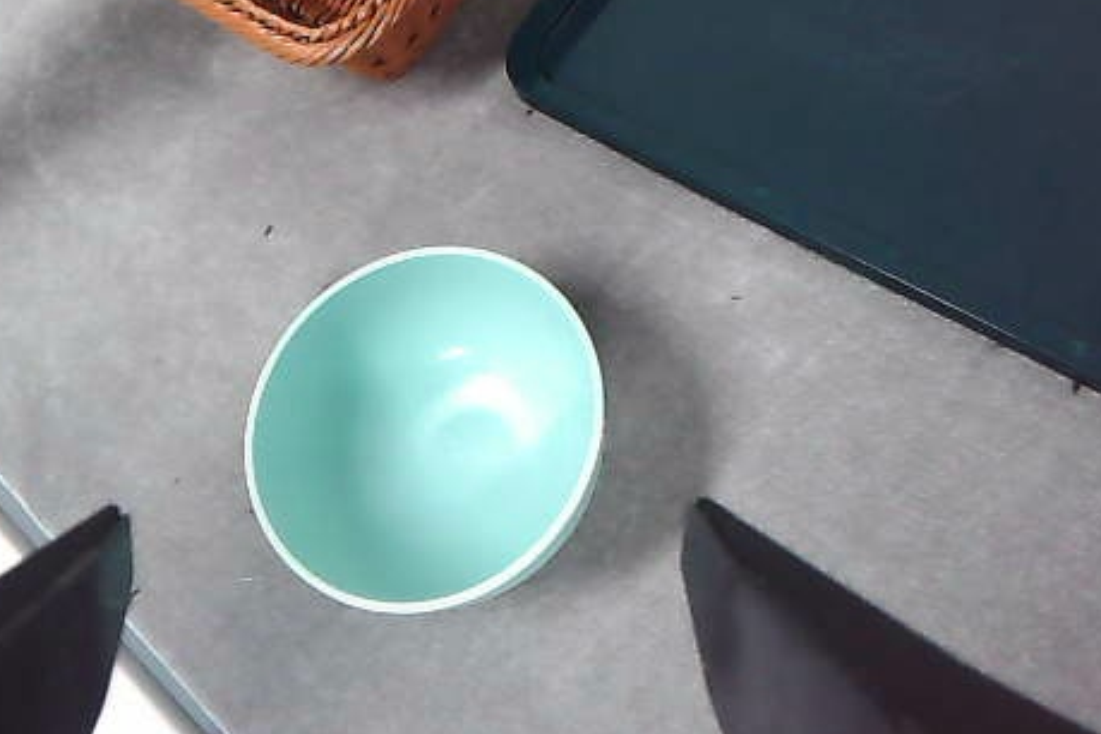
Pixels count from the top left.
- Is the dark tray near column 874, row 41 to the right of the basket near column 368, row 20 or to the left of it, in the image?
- Right
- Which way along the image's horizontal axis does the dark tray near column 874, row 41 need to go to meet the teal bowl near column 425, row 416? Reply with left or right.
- Left
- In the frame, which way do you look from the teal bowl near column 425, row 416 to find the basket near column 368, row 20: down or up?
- Up
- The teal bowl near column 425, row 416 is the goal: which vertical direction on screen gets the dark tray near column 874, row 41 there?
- Down
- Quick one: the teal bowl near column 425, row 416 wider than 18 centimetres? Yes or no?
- No
